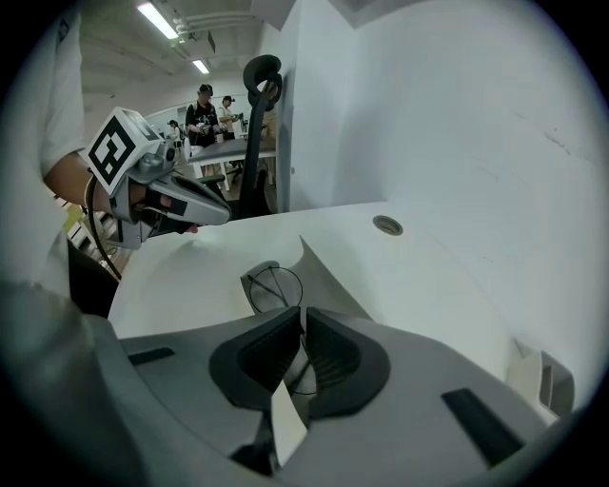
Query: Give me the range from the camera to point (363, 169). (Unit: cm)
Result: 41.3 cm
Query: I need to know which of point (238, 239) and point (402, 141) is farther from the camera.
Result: point (402, 141)
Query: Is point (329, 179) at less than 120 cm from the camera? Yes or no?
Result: yes
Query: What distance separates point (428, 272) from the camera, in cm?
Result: 19.3 cm
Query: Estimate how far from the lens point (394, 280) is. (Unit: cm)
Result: 18.4 cm
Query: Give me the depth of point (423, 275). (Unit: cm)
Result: 18.9 cm
